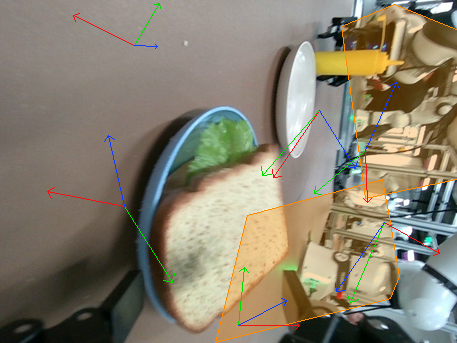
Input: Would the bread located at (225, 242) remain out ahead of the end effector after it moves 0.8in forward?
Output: yes
